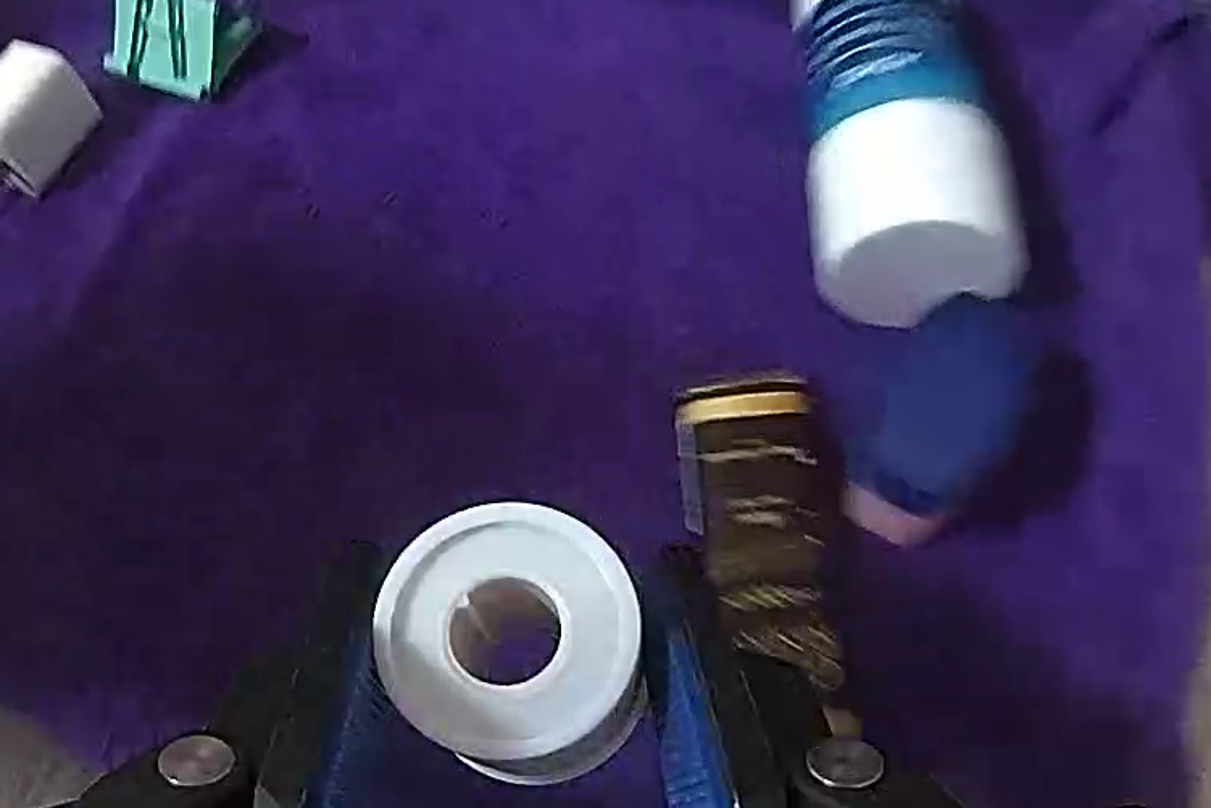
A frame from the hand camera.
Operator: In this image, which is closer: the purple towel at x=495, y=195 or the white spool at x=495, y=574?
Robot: the white spool
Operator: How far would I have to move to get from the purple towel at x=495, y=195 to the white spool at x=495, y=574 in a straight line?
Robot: 0.115 meters
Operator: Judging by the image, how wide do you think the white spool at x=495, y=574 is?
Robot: 0.028 meters
